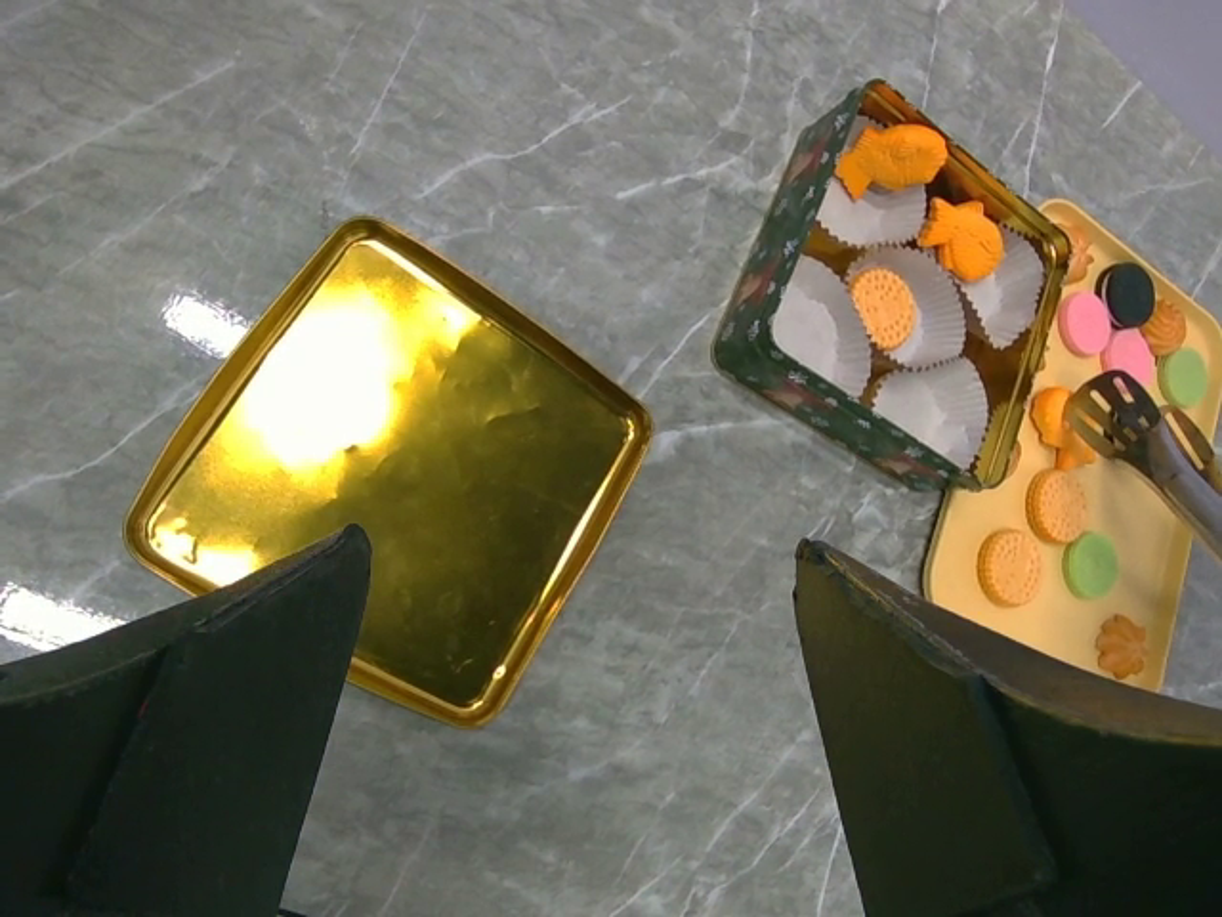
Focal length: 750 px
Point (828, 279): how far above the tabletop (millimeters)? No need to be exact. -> 25 mm
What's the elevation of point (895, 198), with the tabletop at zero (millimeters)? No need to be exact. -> 21 mm
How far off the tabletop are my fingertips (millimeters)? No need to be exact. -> 209 mm
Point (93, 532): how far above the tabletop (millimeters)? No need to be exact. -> 0 mm
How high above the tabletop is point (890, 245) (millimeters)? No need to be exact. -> 25 mm
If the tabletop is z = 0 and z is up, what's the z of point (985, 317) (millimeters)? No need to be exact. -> 26 mm
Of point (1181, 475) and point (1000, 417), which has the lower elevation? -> point (1000, 417)
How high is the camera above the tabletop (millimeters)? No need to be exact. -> 351 mm
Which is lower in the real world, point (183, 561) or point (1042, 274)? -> point (183, 561)
